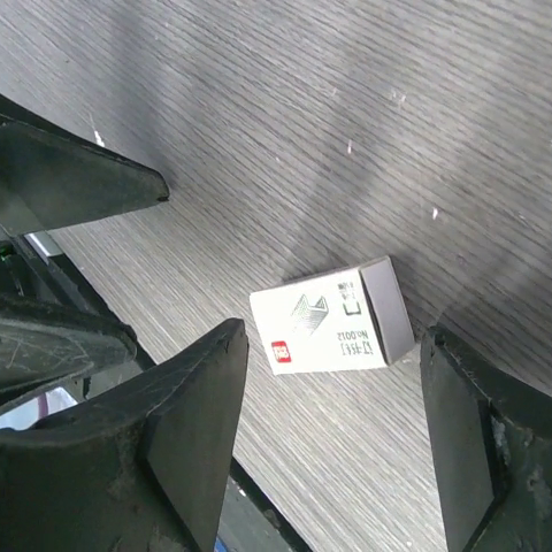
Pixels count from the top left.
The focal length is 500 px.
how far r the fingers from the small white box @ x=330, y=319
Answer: About 0.7 cm.
